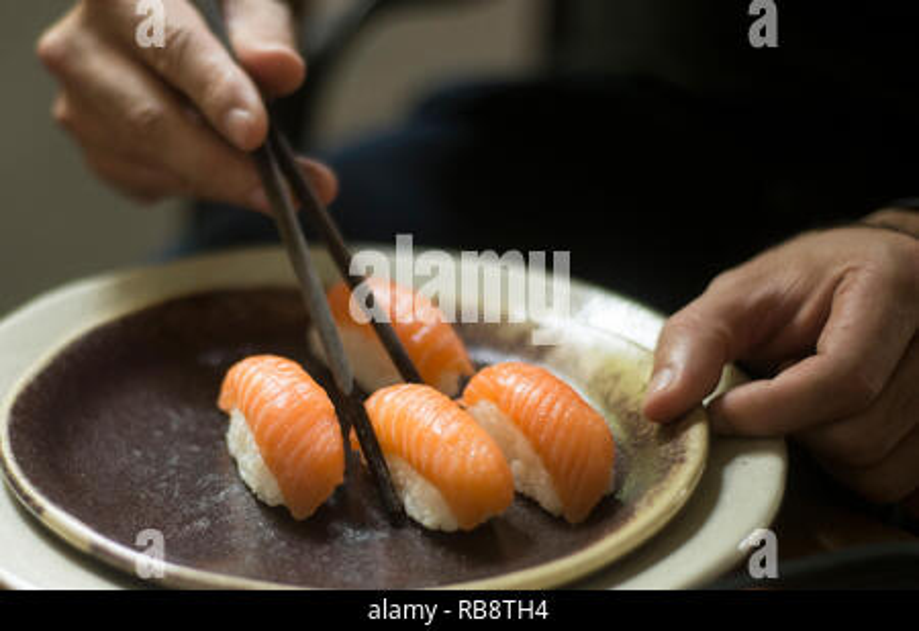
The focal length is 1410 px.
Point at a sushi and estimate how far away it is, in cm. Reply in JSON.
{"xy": [282, 433], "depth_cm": 42.5}
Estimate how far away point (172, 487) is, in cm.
43.3
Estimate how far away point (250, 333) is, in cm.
52.3
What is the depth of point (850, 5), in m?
0.561
